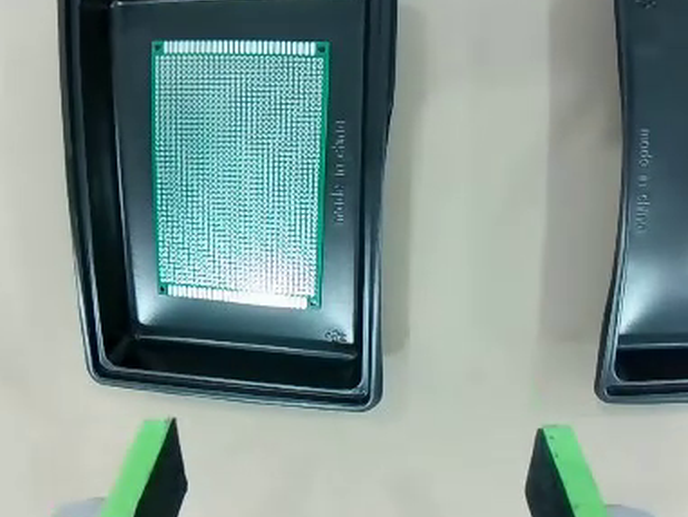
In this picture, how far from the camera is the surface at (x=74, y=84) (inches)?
9.9 in
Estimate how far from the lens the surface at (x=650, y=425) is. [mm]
293 mm
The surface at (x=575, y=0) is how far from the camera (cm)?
24.0 cm
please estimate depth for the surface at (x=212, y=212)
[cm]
28.9 cm
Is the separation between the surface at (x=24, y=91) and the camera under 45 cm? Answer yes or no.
yes
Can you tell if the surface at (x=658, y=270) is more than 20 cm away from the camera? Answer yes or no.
yes
